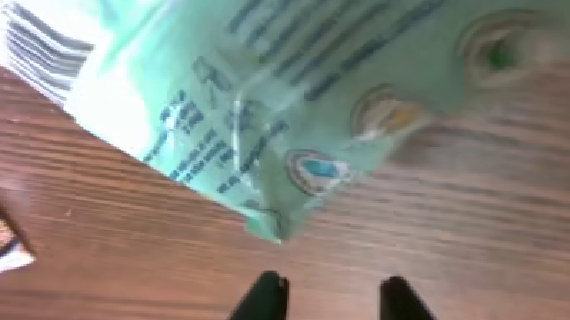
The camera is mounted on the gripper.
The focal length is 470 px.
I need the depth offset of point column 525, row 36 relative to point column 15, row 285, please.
-12.8 centimeters.
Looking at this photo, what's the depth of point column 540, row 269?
11.7 centimeters.
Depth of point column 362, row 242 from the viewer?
12.7 centimeters.
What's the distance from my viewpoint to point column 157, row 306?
18.6 centimeters.
